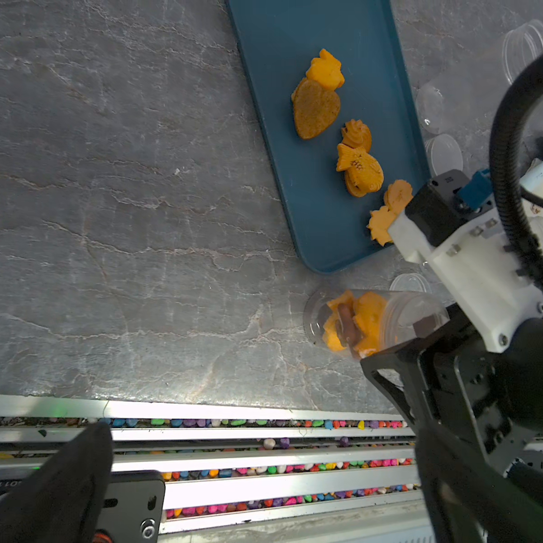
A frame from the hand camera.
[INFO] left or right from the fingertips to the metal rail at pixel column 242, row 435: left
[INFO] left/right shift for the blue tray at pixel column 288, row 140 (cm): right 3
[INFO] the metal rail at pixel column 242, row 435 along-axis offset from the gripper tips (cm): 14
[INFO] the jar at pixel column 373, row 324 left-right relation to gripper: right
[INFO] the jar at pixel column 373, row 324 z distance from camera (cm): 25
[INFO] forward gripper travel left to the blue tray at pixel column 288, row 140 (cm): 28
[INFO] wrist image vertical delta from the gripper's centerline to the blue tray at pixel column 288, row 140 (cm): up 6
